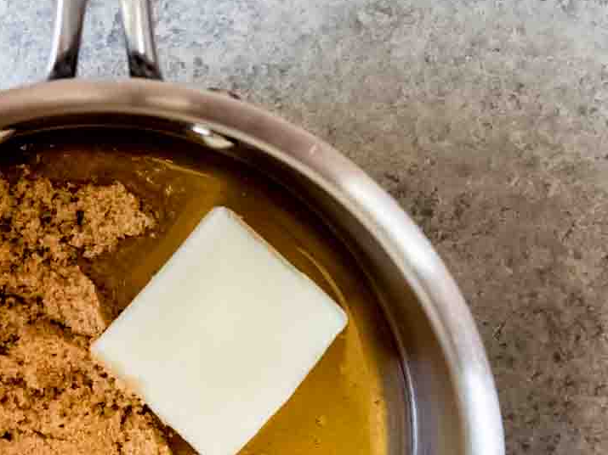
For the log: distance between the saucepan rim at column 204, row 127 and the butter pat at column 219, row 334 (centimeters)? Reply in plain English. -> I'd say 5.6 centimetres.
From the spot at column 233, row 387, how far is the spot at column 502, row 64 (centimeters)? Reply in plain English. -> approx 10.4 centimetres
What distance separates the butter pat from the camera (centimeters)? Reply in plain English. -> I'd estimate 46.3 centimetres.
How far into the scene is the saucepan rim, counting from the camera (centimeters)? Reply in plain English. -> 43.1 centimetres.
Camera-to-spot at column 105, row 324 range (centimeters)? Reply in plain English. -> 47.0 centimetres.
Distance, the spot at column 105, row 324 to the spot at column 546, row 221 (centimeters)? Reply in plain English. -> Looks like 11.0 centimetres.
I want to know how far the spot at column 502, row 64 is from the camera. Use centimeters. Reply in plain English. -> Looks like 47.8 centimetres.
